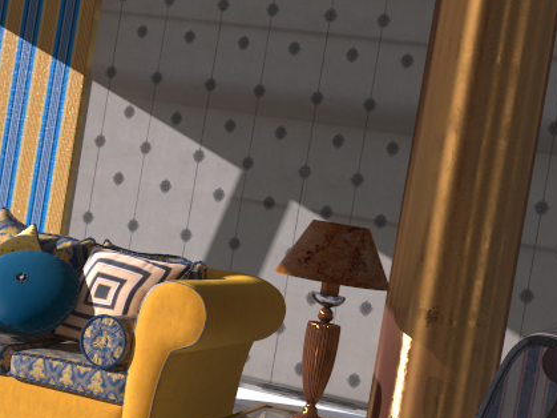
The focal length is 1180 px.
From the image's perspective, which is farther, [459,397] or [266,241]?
[266,241]

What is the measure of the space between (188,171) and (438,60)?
2505mm

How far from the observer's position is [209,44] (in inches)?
275

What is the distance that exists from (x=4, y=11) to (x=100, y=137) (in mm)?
1060

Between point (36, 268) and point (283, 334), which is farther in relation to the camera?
point (283, 334)

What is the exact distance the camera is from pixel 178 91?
23.1 feet

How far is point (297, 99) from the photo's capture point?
6818 millimetres

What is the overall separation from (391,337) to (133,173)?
274 cm

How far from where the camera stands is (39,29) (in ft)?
24.0

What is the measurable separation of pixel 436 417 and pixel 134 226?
2.90 meters

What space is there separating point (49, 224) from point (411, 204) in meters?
3.09

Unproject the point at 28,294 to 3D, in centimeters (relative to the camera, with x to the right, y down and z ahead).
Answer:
(-107, 37, 499)

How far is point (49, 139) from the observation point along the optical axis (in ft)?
23.8

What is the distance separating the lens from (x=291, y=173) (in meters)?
6.81

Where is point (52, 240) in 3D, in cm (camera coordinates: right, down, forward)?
(-107, 15, 553)

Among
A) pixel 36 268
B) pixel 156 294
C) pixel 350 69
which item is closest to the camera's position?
pixel 156 294

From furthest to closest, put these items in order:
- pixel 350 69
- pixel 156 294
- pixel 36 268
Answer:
1. pixel 350 69
2. pixel 36 268
3. pixel 156 294

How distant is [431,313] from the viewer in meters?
4.72

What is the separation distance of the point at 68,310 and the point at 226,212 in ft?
6.61

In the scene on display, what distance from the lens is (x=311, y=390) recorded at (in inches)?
177

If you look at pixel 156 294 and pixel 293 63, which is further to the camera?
pixel 293 63

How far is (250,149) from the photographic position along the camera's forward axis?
6887 millimetres

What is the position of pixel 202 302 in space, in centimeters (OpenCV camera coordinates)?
(-30, 37, 463)
